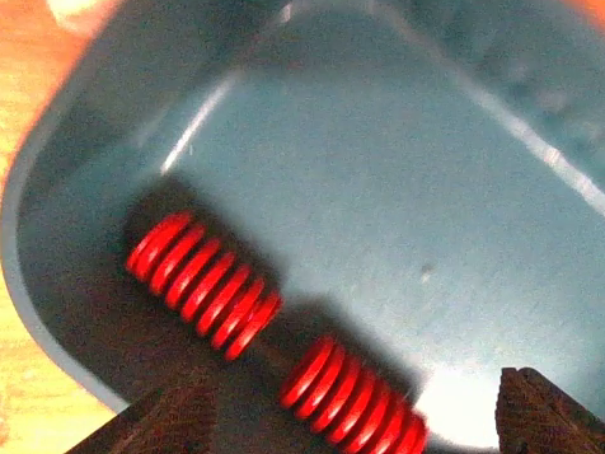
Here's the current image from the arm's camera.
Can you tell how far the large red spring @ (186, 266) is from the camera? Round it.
17 cm
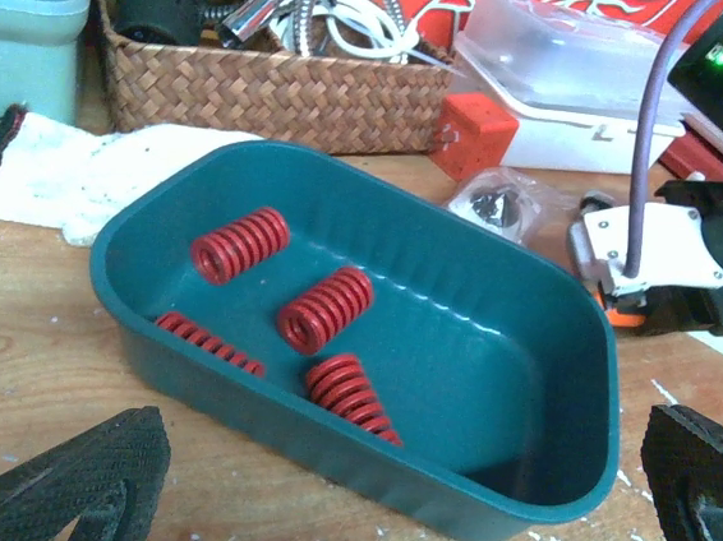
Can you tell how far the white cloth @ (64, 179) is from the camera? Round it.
29 cm
